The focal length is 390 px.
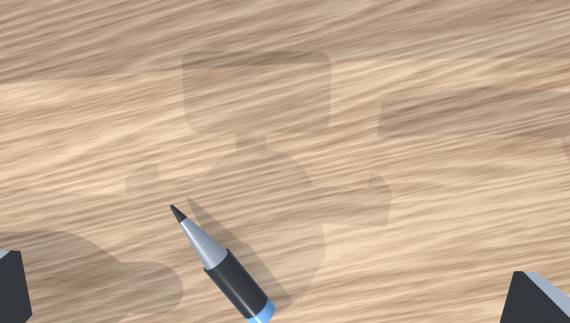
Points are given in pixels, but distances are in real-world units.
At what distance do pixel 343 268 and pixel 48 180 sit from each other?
0.568 ft

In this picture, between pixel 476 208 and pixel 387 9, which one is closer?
pixel 387 9

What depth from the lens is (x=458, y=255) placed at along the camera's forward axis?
224 mm

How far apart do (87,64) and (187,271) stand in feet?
0.412

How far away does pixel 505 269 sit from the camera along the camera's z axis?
0.743ft

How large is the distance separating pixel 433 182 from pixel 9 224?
239 millimetres

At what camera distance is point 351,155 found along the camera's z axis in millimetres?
207

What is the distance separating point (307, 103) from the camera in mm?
199

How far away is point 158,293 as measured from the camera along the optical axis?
0.233 meters

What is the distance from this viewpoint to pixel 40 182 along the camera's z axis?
0.213 meters

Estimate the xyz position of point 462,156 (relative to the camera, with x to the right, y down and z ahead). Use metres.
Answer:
(0.095, -0.003, 0.206)

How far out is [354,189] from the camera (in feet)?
0.697

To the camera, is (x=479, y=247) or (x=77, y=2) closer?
(x=77, y=2)

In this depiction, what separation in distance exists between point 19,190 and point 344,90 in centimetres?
18.5

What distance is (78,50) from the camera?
7.56 inches

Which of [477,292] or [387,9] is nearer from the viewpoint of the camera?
[387,9]

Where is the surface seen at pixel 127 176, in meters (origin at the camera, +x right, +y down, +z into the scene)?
(-0.086, 0.008, 0.211)
